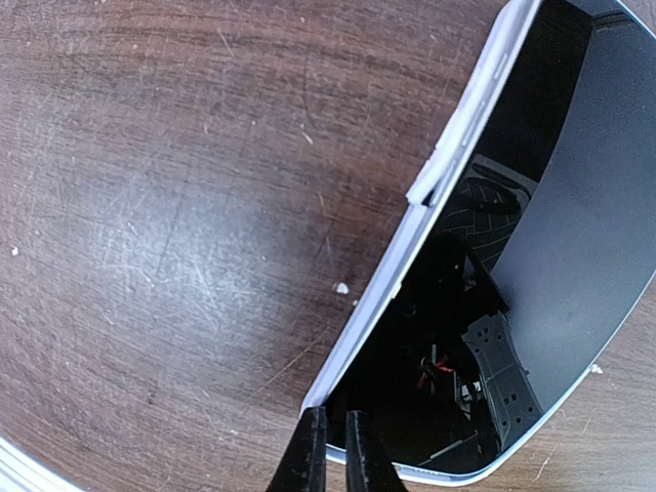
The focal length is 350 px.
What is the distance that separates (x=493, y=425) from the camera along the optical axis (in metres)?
0.09

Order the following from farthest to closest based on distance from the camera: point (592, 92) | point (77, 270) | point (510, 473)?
point (510, 473) > point (77, 270) > point (592, 92)

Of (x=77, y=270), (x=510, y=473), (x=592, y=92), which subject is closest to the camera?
(x=592, y=92)

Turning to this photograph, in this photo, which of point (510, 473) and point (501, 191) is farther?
point (510, 473)

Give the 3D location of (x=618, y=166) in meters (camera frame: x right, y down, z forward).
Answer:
(0.085, -0.023, 0.078)

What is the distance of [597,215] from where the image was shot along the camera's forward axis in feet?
0.27

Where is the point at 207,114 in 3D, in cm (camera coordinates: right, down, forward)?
(-3.2, -3.2, 7.9)

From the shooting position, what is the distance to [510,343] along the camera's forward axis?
0.301 ft

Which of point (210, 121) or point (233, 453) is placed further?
point (233, 453)

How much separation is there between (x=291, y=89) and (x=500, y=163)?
5.5 cm

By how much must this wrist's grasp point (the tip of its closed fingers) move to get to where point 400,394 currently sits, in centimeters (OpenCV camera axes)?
(1.8, -1.1, 0.1)

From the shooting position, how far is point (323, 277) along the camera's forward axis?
0.297ft

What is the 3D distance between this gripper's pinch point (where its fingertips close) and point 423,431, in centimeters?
2.7

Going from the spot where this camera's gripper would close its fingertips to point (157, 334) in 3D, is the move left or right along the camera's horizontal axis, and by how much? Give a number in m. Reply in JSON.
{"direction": "left", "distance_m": 0.057}

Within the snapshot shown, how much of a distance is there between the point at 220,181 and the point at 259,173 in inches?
0.41

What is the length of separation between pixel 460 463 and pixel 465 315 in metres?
0.06

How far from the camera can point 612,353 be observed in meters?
0.10

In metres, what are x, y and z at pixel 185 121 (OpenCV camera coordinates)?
(-0.038, -0.031, 0.080)

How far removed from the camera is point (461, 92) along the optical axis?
0.08m

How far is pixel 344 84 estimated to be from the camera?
77mm

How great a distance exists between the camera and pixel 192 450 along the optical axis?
11.3 cm

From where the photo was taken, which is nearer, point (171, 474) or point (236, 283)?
point (236, 283)

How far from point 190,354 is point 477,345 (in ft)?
0.28

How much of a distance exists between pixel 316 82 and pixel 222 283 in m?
0.06

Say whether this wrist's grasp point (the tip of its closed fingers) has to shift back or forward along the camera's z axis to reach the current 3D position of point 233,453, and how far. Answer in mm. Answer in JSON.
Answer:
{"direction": "forward", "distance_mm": 20}

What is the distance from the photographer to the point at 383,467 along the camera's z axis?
64 mm
